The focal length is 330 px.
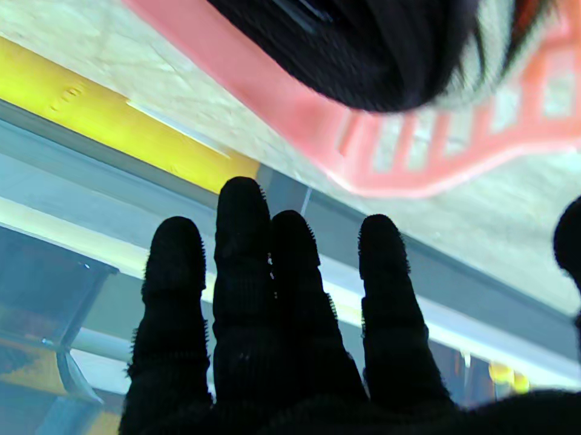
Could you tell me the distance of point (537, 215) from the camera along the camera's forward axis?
0.302 meters

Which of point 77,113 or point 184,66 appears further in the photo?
point 77,113

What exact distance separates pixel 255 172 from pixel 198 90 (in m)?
0.137

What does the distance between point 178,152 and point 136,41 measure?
0.137m

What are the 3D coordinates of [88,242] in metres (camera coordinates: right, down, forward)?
(-0.197, 0.025, 0.337)

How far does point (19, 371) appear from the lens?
0.295m

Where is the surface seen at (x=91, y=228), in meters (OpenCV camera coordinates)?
(-0.196, 0.011, 0.341)

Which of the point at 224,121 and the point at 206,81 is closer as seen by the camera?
the point at 206,81

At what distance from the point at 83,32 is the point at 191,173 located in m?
0.161

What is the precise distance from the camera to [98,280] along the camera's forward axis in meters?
0.332

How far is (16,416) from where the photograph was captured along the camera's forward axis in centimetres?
28.7

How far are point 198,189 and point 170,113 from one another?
8.9cm

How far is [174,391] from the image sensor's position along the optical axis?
0.261ft

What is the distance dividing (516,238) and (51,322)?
48.4 centimetres

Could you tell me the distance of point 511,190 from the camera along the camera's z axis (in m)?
0.280

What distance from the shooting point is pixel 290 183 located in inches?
17.51

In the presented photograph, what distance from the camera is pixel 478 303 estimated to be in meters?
0.515

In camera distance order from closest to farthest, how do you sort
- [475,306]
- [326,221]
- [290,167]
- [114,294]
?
[114,294] < [290,167] < [326,221] < [475,306]

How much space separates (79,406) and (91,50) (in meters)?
0.320

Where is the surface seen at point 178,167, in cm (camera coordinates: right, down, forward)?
(-12.8, -5.8, 39.1)

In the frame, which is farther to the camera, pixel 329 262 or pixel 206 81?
pixel 329 262

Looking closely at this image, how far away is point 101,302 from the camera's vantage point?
0.329 metres

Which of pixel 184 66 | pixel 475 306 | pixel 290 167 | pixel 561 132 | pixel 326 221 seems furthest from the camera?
pixel 475 306
